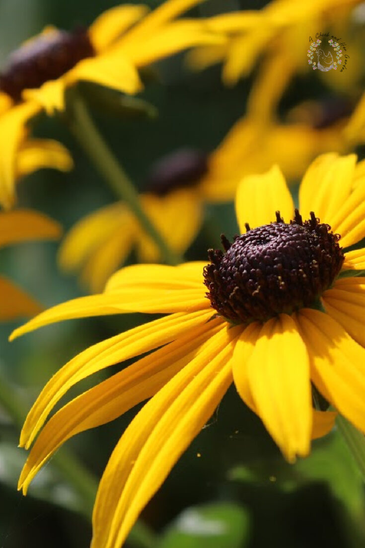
1. Actual length of the flower disc florets at [273, 269], please.
Options: 0.8 cm | 1.8 cm
1.8 cm
2. What's the depth of the black-eyed susan flower at [190, 193] in this frame?
Options: 31.1 cm | 21.9 cm | 15.4 cm | 44.2 cm
31.1 cm
3. What's the green stem at [112, 169]'s width?
0.3 cm
4. Give me the depth of the green stem at [112, 169].
Options: 49.6 cm | 23.0 cm | 33.8 cm
23.0 cm
5. Please give distance of the black-eyed susan flower at [190, 193] from the green stem at [112, 169].
Options: 18.0 cm | 8.2 cm | 39.5 cm
8.2 cm
6. i need the depth for the yellow petal at [115, 395]
Options: 36.0 cm | 8.3 cm | 17.2 cm
17.2 cm
